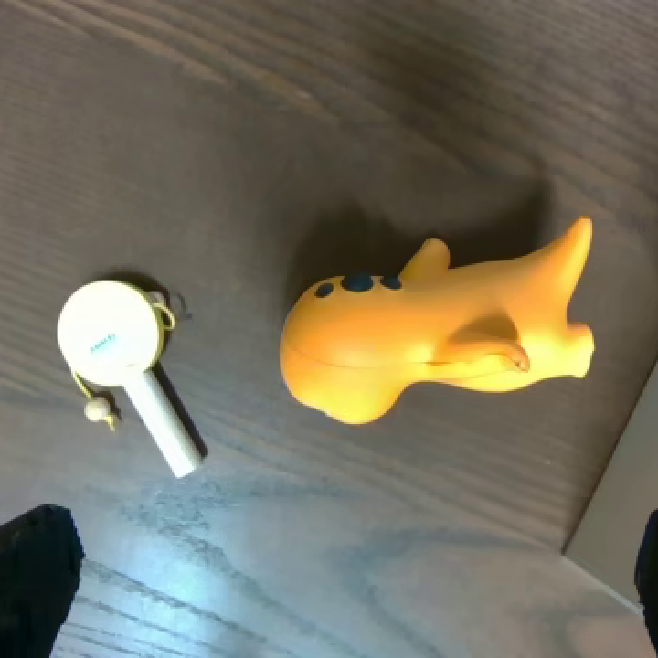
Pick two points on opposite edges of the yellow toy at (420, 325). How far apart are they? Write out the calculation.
Actual size ≈ 13.0 cm
Edges: (282, 355), (571, 293)
Apparent size = √((571 − 282)² + (355 − 293)²) = 296 px
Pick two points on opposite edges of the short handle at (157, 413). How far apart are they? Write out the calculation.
Actual size ≈ 5.1 cm
Edges: (137, 378), (190, 470)
Apparent size = √((190 − 137)² + (470 − 378)²) = 106 px
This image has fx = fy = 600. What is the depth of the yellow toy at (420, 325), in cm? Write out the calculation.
Depth = focal length × actual size / apparent size = 600 × 13.0 / 296 = 26.4 cm
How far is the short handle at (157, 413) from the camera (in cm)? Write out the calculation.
Depth = focal length × actual size / apparent size = 600 × 5.1 / 106 = 28.9 cm
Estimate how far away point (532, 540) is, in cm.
31.3
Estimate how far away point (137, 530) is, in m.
0.29
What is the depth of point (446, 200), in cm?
31.8
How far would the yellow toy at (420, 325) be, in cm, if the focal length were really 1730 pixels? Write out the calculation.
Depth = focal length × actual size / apparent size = 1730 × 13.0 / 296 = 76.0 cm
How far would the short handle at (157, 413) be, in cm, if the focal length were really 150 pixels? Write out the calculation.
Depth = focal length × actual size / apparent size = 150 × 5.1 / 106 = 7.2 cm
